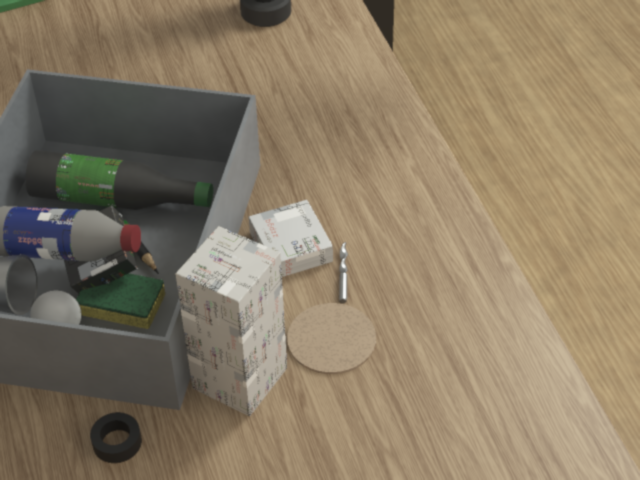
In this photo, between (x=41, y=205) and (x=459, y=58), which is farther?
(x=459, y=58)

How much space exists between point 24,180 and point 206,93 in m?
0.271

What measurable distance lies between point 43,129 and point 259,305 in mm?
540

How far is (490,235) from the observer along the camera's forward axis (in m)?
1.580

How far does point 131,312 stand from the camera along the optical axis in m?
1.466

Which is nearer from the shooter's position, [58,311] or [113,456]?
[113,456]

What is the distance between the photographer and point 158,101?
1620 millimetres

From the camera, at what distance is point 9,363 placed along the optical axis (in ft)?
4.602

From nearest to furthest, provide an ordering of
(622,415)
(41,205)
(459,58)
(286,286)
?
(286,286), (41,205), (622,415), (459,58)

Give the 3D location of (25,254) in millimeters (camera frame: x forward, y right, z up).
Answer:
(1439, -333, -16)

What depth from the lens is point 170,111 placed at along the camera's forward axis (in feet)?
5.342

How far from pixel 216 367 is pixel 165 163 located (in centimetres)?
40.2

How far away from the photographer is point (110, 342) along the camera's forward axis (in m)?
1.338

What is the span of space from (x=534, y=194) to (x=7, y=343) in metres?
1.763

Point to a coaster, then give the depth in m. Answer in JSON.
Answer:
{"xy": [331, 338], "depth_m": 1.466}

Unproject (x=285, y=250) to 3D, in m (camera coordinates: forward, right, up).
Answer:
(1.528, -0.041, -0.013)

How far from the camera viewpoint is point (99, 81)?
1614 mm

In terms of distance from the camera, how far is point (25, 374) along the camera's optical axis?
1.412 meters
